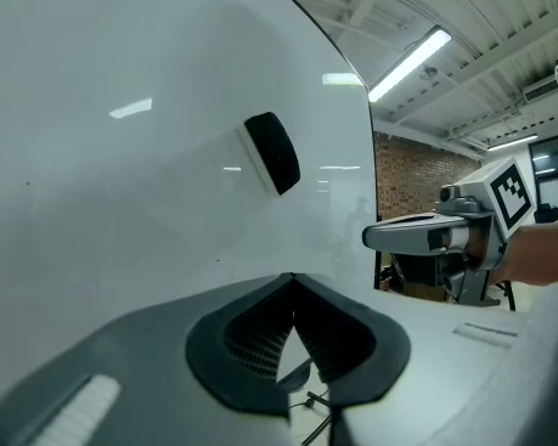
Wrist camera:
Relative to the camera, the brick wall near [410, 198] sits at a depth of 270 centimeters.
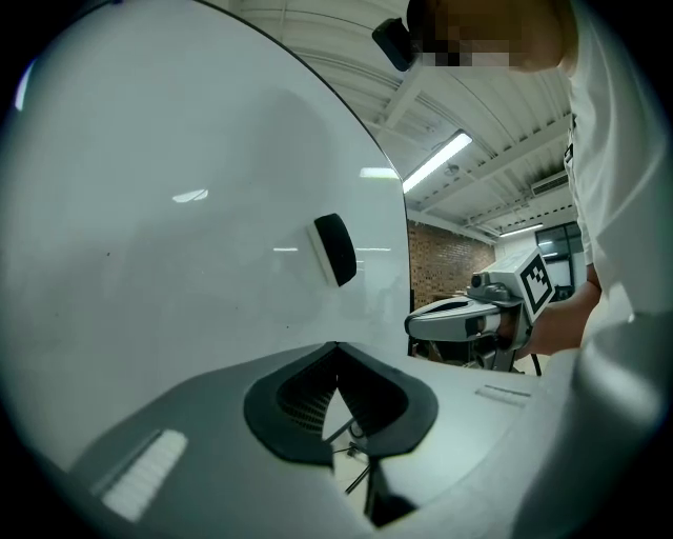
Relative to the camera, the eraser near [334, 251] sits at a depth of 25 centimeters.
